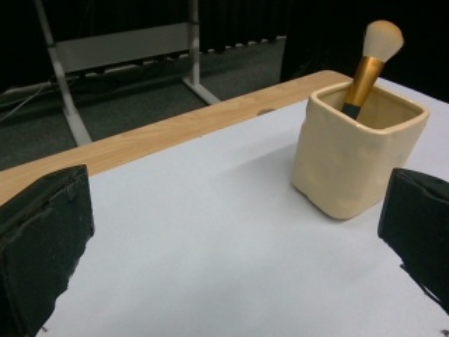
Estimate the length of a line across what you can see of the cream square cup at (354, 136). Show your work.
Real span ≈ 13.3 cm
Edge pixels: (319, 207), (379, 87)
Span in pixels = √((379 − 319)² + (207 − 87)²) = 134 px
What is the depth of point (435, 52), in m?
1.08
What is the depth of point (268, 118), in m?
0.47
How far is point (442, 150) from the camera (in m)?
0.41
